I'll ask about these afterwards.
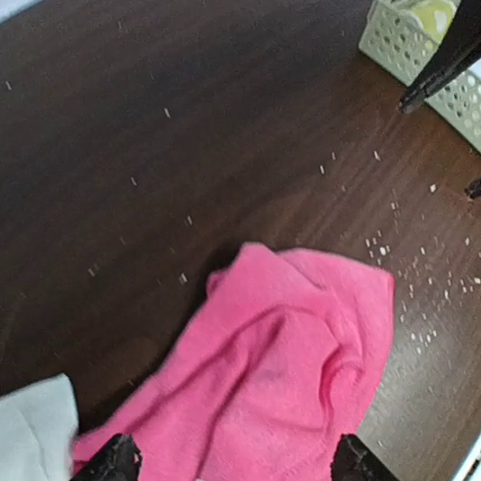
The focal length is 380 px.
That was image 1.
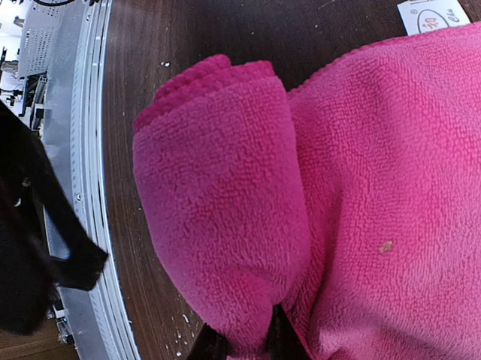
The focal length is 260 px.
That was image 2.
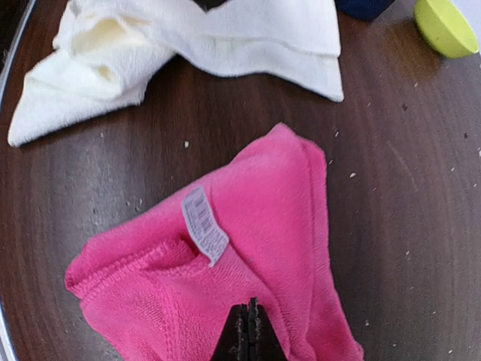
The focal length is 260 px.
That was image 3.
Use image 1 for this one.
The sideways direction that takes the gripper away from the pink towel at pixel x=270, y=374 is left.
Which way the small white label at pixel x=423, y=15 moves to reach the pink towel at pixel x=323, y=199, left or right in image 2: left.
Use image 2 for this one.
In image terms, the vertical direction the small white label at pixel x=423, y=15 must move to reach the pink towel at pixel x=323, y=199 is down.
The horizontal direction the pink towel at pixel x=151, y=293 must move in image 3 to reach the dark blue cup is right.
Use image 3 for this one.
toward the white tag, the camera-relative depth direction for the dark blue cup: closer
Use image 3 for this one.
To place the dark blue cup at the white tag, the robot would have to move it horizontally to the left in the image.
